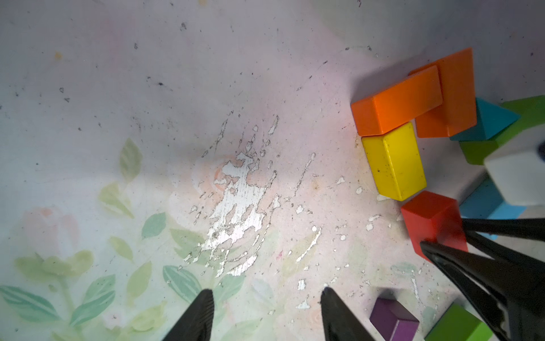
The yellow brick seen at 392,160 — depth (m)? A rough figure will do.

0.16 m

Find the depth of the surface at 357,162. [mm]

185 mm

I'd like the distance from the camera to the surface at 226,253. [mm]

178 mm

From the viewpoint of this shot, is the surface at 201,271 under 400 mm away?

Yes

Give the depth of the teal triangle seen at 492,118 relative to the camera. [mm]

167 mm

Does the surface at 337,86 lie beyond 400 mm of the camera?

No

